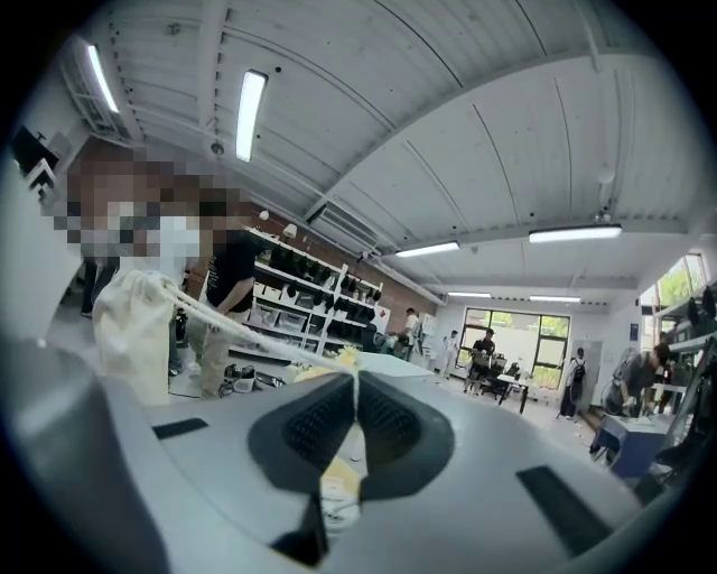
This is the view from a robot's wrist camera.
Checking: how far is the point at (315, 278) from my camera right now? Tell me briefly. It's 2.91 meters away.
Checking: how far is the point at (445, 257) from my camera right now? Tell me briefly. It's 3.51 meters away.
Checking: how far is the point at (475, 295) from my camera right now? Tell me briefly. It's 4.22 meters away.
